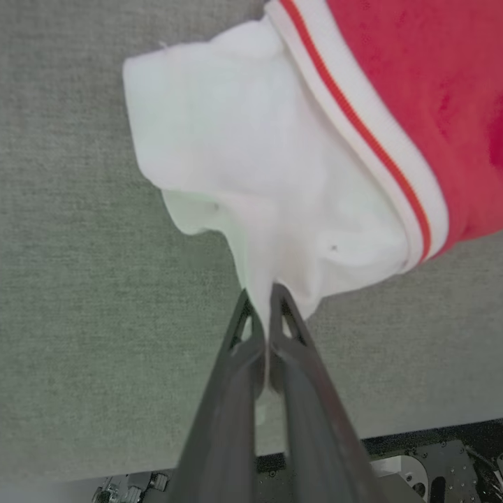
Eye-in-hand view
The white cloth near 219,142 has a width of 5.9 cm.
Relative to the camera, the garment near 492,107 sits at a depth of 11.3 cm.
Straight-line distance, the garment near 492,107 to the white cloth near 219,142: 9.1 cm.
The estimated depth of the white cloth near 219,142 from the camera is 10.2 cm.
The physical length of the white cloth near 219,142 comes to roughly 9.1 cm.
